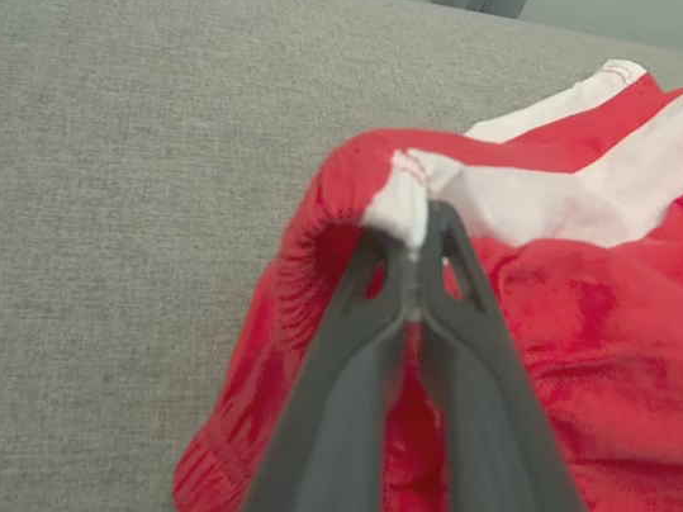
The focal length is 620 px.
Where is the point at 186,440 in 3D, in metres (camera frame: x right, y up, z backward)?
(-0.040, -0.048, -0.171)

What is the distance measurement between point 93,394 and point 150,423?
17 millimetres

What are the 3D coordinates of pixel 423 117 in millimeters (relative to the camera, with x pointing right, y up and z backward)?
(37, 62, -271)

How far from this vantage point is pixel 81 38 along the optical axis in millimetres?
249

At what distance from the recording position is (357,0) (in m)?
0.34

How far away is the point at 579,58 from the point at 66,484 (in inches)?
13.09

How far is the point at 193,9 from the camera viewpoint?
0.929 feet

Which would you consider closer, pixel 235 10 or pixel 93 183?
pixel 93 183

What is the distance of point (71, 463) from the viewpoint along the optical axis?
0.16 m

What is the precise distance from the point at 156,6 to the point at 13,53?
0.07 meters

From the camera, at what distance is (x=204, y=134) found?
23.1 centimetres

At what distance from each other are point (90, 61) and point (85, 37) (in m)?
0.02

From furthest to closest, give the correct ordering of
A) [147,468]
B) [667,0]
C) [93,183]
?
[667,0]
[93,183]
[147,468]

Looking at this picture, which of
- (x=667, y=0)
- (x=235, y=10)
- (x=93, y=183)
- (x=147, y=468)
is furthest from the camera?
(x=667, y=0)

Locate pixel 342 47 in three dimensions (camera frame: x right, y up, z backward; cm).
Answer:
(0.1, 10.1, -29.2)

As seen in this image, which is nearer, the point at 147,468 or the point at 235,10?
the point at 147,468

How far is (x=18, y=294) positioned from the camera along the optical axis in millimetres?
181

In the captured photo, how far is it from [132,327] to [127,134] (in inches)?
3.01

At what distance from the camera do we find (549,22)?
719mm

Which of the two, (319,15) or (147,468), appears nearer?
(147,468)

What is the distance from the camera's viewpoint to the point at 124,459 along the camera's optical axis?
165 mm

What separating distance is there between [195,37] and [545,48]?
0.671 feet

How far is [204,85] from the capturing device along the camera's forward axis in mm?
248
